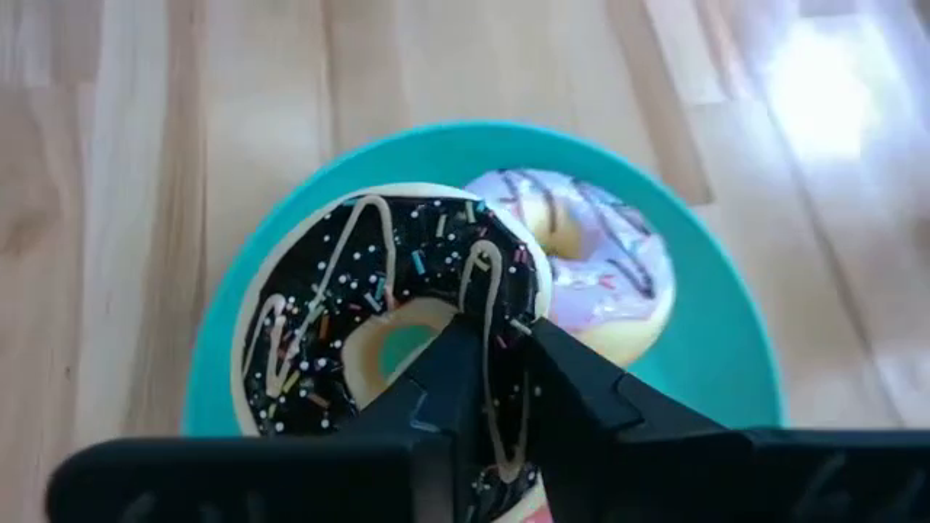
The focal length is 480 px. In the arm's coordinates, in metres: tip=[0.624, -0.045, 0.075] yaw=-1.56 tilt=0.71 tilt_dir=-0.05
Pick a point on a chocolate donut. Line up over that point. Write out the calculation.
Chocolate donut: at (385, 342)
Going straight down, the gripper lands at: (508, 342)
Gap right in the image ≈ -0.029 m
Gap up in the image ≈ 0.000 m
Image right, in the arm's axes = (cos(yaw), sin(yaw)) = (cos(-1.56), sin(-1.56)) = (0.011, -1.000)
Image up, in the arm's axes = (-sin(yaw), cos(yaw)) = (1.000, 0.011)
Move = gap right · image right + gap up · image up = -0.029 · (0.011, -1.000) + 0.000 · (1.000, 0.011) = (0.000, 0.029) m
Goal = tip + move = (0.624, -0.045) + (0.000, 0.029) = (0.624, -0.016) m
Distance to move = √(0.000² + 0.029²) = 0.029 m
Lined up to begin with (within 0.02 m)? 0.029 ≥ 0.02, so no
